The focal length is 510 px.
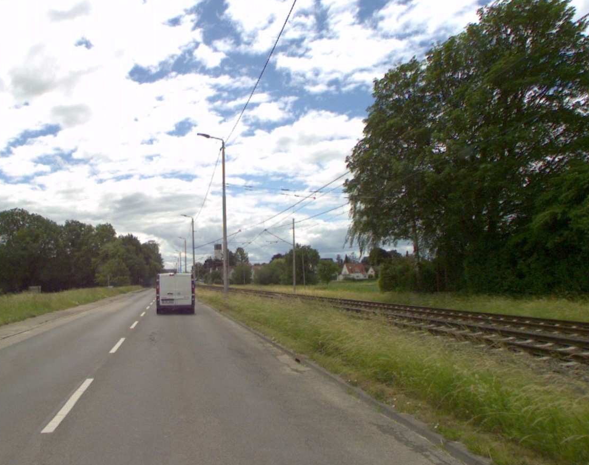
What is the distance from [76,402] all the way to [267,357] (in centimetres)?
487

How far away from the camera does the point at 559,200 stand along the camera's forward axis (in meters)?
29.5

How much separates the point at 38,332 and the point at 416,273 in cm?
3647

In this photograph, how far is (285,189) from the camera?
2801cm

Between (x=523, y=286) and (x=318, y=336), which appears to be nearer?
(x=318, y=336)

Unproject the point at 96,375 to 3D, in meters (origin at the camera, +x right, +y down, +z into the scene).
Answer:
(-3.20, 2.27, 7.59)

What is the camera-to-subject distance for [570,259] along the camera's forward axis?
29979 millimetres

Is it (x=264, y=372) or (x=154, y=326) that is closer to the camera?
(x=264, y=372)

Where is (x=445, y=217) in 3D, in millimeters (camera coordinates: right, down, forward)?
(8129, -709, 33240)

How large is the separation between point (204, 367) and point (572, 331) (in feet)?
36.6

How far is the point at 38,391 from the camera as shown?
6456 millimetres

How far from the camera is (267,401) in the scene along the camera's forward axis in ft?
21.2

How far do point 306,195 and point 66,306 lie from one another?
16137mm

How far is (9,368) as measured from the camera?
27.1ft

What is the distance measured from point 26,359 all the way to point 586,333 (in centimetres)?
1393

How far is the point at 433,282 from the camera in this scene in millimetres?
46297

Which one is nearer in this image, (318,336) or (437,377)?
(437,377)

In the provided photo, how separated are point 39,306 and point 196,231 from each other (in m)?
34.2

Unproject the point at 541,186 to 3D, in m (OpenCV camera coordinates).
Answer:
(12.41, -2.24, 32.10)

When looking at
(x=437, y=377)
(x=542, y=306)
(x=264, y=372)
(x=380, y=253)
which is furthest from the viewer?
(x=380, y=253)

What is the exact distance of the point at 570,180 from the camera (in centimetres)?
2859

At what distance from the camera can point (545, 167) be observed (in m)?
33.3

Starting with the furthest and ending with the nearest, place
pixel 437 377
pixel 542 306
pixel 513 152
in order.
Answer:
pixel 513 152, pixel 542 306, pixel 437 377
